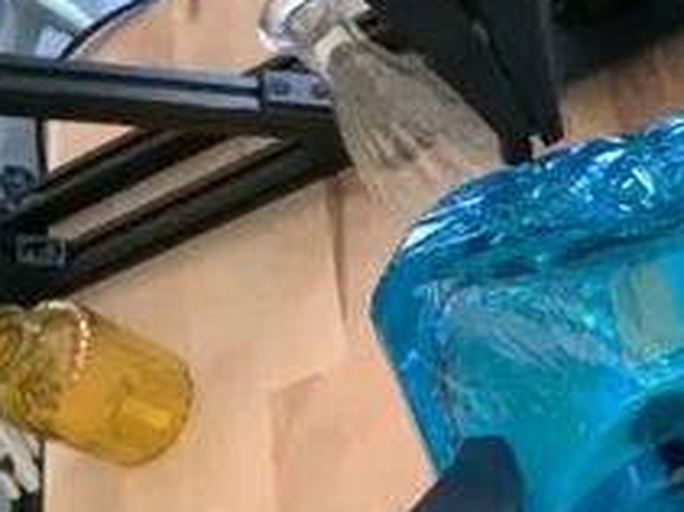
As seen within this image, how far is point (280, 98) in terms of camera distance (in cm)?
50.0

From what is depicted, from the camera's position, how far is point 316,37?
398 mm

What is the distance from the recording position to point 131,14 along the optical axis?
0.69m

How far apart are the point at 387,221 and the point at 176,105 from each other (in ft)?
0.36

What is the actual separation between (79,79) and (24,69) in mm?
23

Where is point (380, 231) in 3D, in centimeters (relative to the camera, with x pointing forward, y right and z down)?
(51.2, 2.1, -1.1)

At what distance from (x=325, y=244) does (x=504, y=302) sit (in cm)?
41.6

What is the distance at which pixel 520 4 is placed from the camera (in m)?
0.17

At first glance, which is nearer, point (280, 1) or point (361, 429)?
point (280, 1)

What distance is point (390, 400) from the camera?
46.9 cm

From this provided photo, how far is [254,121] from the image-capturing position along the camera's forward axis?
50.4 centimetres

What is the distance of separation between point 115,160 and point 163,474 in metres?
0.19

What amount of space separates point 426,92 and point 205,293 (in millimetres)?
188

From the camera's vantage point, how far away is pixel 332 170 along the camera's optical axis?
543 mm

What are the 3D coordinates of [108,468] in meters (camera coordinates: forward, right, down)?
(0.542, -0.115, 0.107)

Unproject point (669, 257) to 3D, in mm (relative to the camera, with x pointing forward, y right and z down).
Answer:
(108, 35, 0)

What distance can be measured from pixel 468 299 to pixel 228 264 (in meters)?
0.45

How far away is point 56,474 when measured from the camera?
1.838 feet

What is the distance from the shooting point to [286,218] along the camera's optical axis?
21.66 inches
